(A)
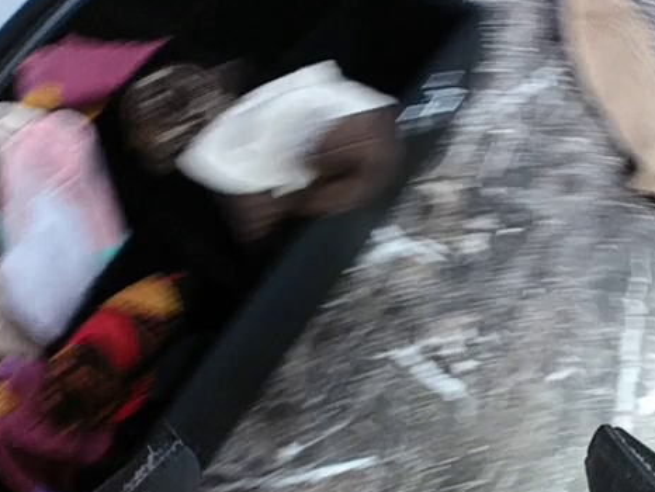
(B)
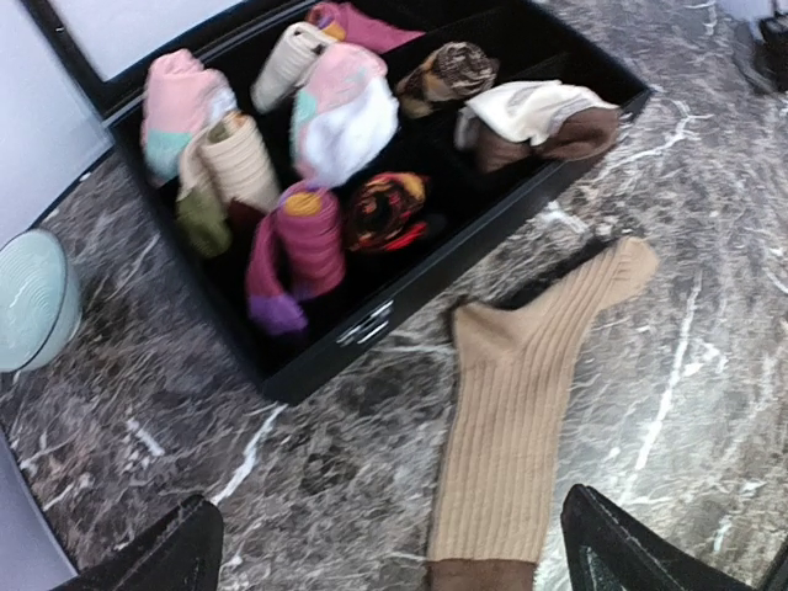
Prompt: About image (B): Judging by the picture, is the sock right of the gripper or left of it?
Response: right

